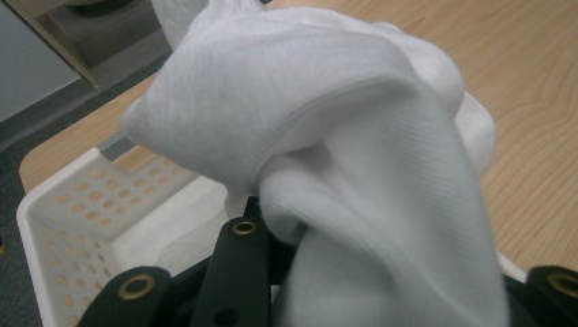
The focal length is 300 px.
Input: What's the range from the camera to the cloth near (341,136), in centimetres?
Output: Maybe 6.9 centimetres.
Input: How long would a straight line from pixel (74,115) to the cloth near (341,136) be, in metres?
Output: They're about 1.499 metres apart.
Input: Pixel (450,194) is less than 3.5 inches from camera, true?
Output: Yes
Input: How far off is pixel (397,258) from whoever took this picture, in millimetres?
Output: Pixel (397,258) sits about 62 millimetres away.
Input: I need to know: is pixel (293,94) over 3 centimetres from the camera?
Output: Yes
